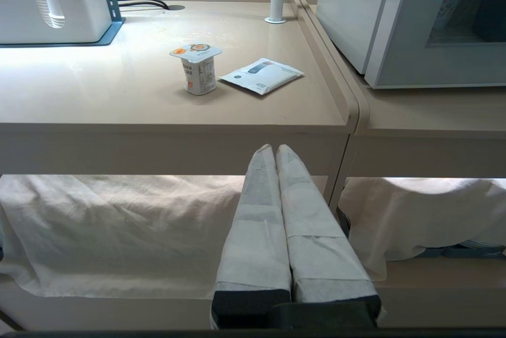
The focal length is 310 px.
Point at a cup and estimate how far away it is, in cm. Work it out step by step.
Location: (197, 68)
Opposite edges: (191, 44), (212, 90)
Span in pixels = sqrt((212 - 191)**2 + (90 - 44)**2) = 51 px
Actual span ~ 7.5 cm
Distance = focal length * actual span / span in pixels = 310 * 7.5 / 51 = 45.6 cm
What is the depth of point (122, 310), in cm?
80.9
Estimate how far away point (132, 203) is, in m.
0.737
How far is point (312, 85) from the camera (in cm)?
51.6
